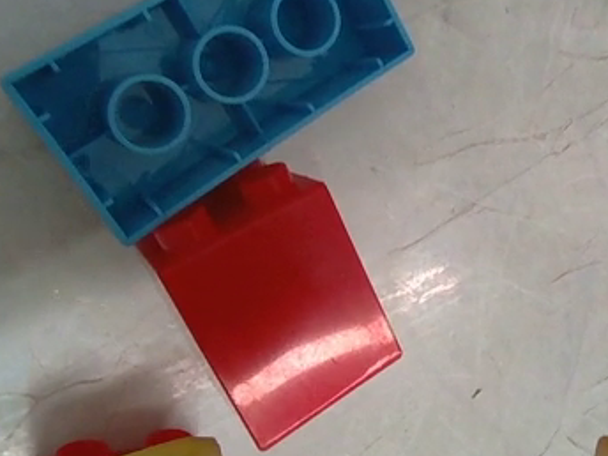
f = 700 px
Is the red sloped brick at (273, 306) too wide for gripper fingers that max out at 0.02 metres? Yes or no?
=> yes
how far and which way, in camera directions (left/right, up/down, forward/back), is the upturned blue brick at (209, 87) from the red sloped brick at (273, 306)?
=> left by 0.012 metres, up by 0.038 metres, forward by 0.002 metres
